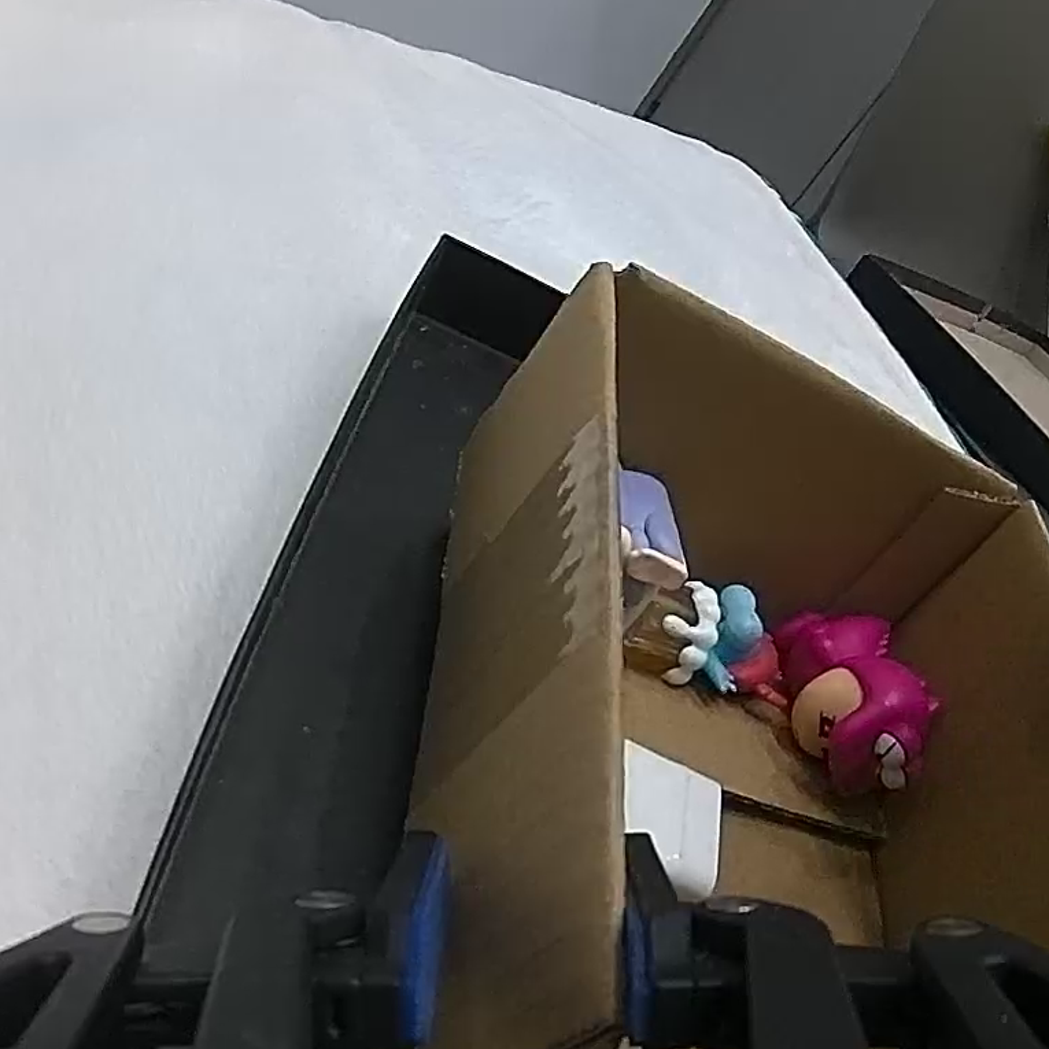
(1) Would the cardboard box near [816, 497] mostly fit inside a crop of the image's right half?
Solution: yes
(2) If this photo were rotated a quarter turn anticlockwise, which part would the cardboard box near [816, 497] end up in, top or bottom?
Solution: top
